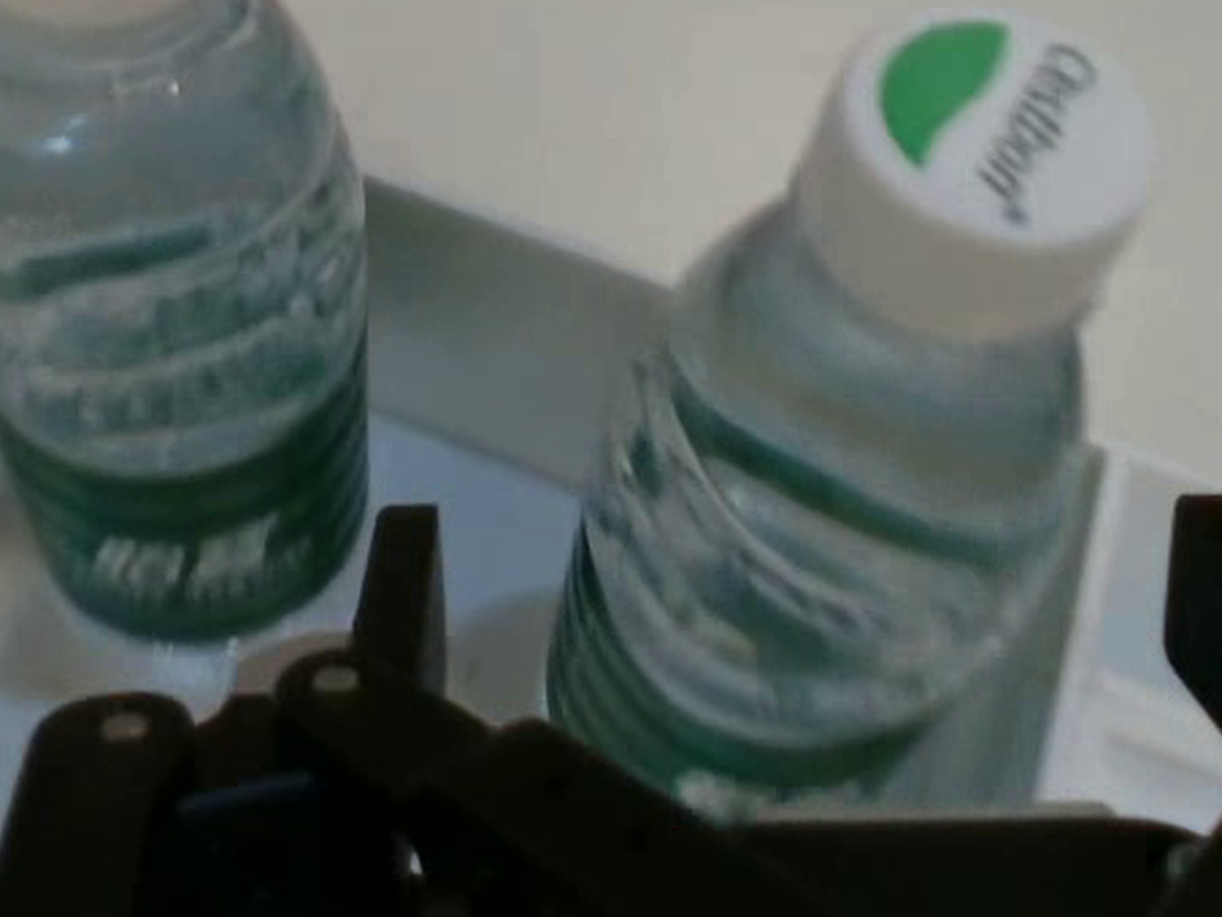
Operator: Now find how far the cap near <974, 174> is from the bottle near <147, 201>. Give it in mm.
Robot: The actual distance between the bottle near <147, 201> and the cap near <974, 174> is close to 95 millimetres.
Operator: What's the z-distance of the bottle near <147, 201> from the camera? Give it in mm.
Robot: The camera is separated from the bottle near <147, 201> by 195 millimetres.
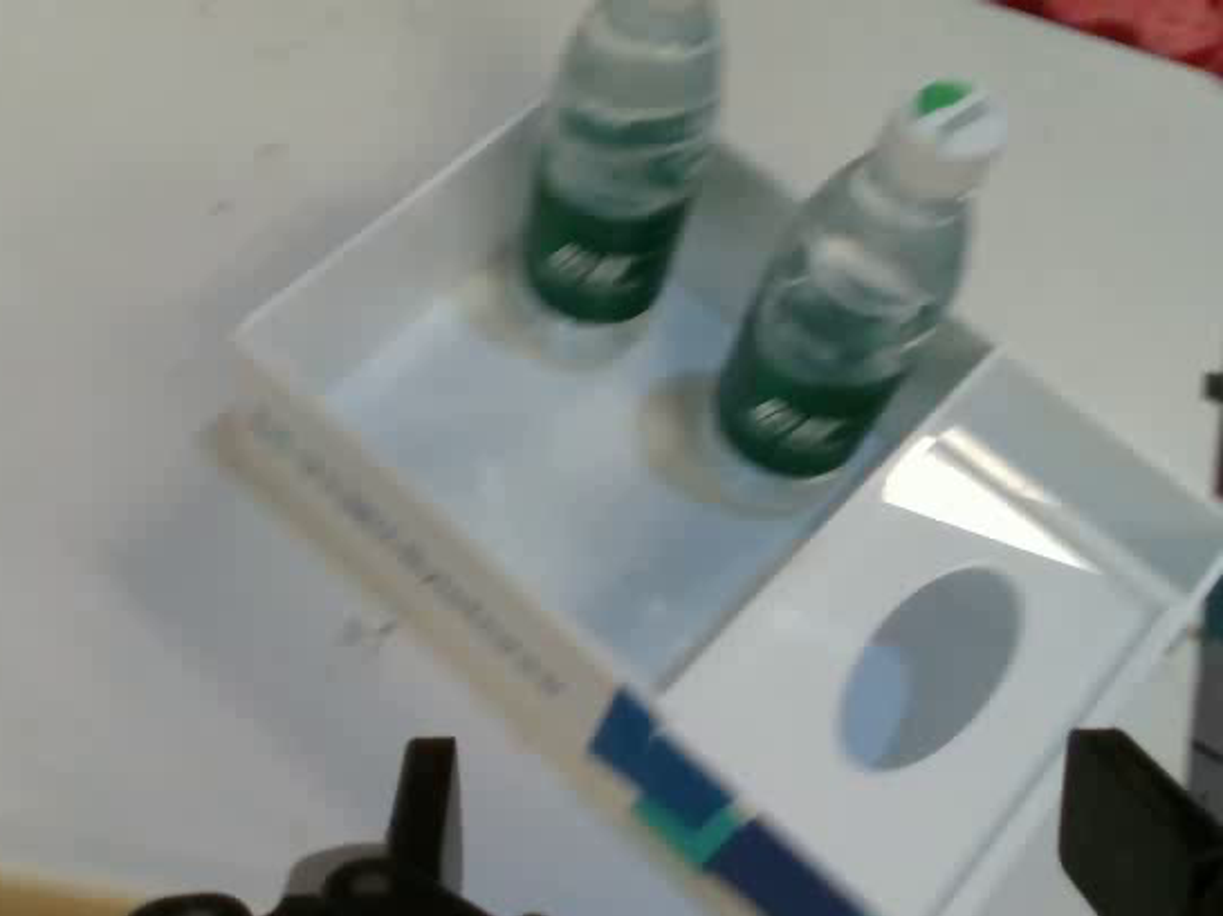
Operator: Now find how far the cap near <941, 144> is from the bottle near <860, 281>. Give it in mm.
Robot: The actual distance between the bottle near <860, 281> and the cap near <941, 144> is close to 50 millimetres.
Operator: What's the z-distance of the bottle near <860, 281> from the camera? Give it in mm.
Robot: The camera is separated from the bottle near <860, 281> by 417 millimetres.
